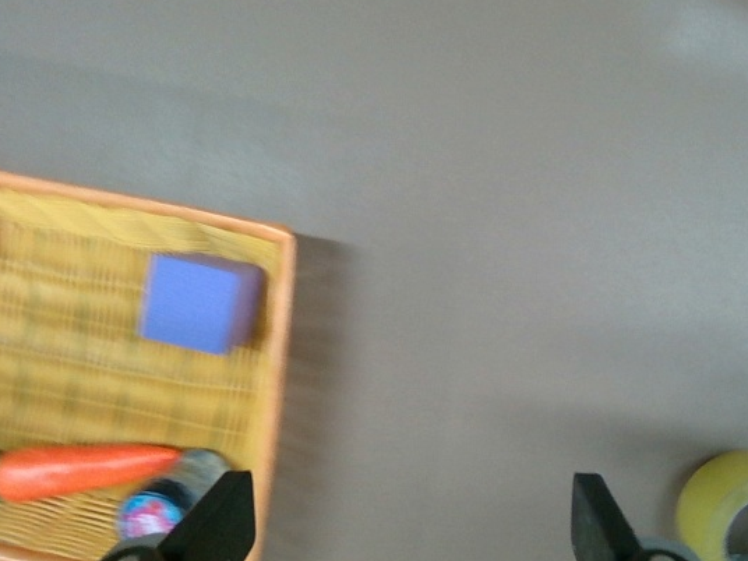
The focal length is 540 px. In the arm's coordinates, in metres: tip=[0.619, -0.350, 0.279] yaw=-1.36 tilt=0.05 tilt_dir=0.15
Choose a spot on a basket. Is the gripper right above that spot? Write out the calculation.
Basket: pixel (81, 378)
Where the gripper would land: (434, 362)
Offset right in the picture: about -0.291 m
Offset up in the picture: about -0.009 m
Picture right, in the arm's axes = (cos(yaw), sin(yaw)) = (cos(-1.36), sin(-1.36)) = (0.209, -0.978)
Picture up, in the arm's axes = (-sin(yaw), cos(yaw)) = (0.978, 0.209)
Move = offset right * picture right + offset up * picture up = -0.291 * (0.209, -0.978) + (-0.009) * (0.978, 0.209) = (-0.070, 0.283) m
New position = tip + move = (0.619, -0.350) + (-0.070, 0.283) = (0.549, -0.067) m
Length of the move = sqrt((-0.070)^2 + 0.283^2) = 0.292 m
Lined up (within 0.02 m)? 0.292 >= 0.02, so no
